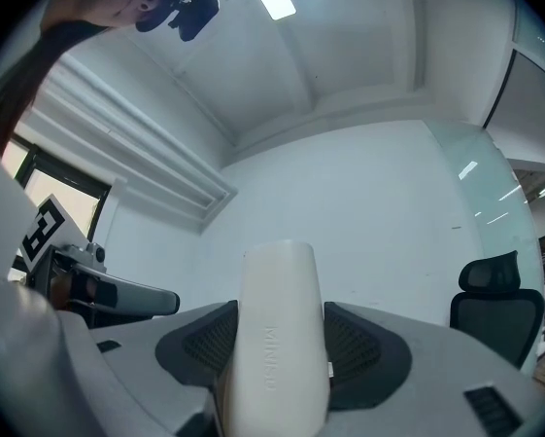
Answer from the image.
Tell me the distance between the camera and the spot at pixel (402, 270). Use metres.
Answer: 0.761 metres
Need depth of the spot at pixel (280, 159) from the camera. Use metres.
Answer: 1.736 metres
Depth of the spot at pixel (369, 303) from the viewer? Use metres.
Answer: 0.777 metres
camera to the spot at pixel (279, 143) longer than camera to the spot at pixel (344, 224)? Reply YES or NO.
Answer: YES
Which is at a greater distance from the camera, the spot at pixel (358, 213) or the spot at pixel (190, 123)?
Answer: The spot at pixel (190, 123)
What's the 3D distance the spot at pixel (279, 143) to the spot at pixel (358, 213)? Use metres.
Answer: 1.727 metres
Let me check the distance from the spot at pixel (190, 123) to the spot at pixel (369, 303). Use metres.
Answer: 2.990 metres
